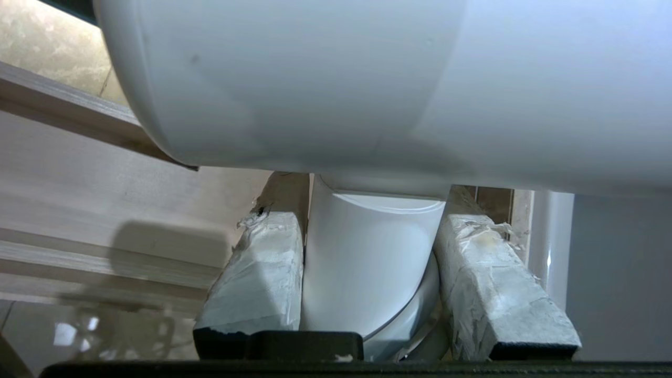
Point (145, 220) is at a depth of 20.2 in.
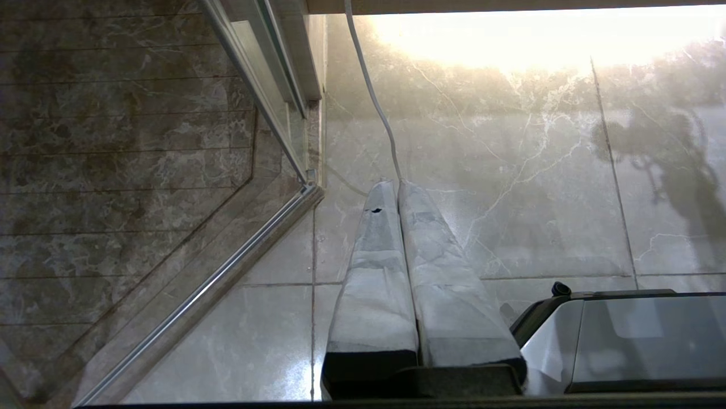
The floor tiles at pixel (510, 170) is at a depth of 27.0 in.
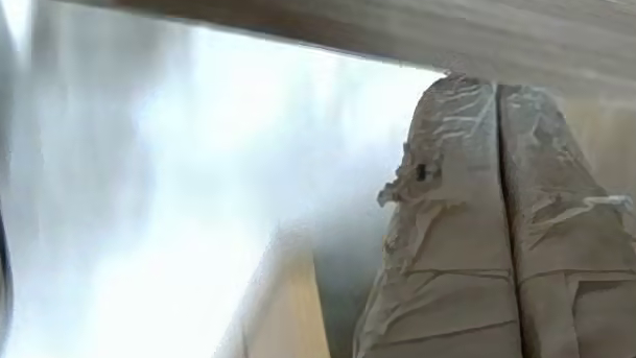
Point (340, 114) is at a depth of 27.9 in.
